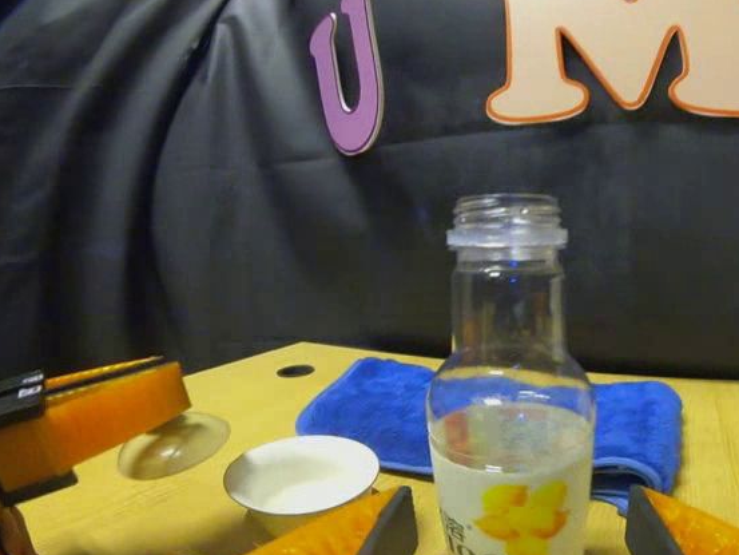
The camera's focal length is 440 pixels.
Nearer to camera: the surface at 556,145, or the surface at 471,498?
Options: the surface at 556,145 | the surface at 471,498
the surface at 471,498
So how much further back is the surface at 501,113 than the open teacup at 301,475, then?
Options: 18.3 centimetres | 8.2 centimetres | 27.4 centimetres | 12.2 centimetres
27.4 centimetres
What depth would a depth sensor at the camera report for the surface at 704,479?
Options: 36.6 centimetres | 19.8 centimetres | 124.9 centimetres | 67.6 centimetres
19.8 centimetres
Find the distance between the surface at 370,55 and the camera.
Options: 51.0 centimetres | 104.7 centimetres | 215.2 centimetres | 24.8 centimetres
51.0 centimetres
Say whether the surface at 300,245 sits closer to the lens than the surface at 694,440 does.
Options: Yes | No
No
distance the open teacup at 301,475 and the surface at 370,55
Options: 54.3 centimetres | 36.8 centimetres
54.3 centimetres
